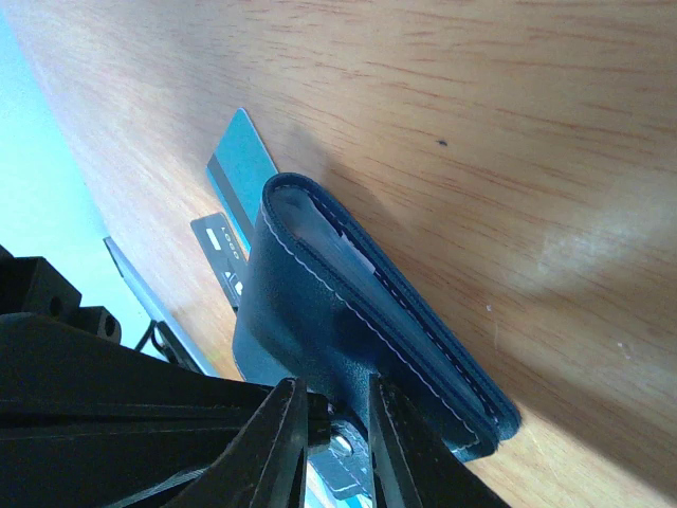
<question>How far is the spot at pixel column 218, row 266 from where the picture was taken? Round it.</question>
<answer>21 cm</answer>
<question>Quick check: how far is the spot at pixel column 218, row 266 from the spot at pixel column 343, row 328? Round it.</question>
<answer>13 cm</answer>
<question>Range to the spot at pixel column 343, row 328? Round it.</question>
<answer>9 cm</answer>
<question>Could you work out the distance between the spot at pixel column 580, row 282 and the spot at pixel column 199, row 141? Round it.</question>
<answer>13 cm</answer>
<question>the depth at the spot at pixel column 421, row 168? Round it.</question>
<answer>8 cm</answer>
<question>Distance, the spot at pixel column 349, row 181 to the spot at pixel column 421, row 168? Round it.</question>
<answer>2 cm</answer>
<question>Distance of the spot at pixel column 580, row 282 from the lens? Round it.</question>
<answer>6 cm</answer>
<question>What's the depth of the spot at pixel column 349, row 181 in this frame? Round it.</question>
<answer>9 cm</answer>
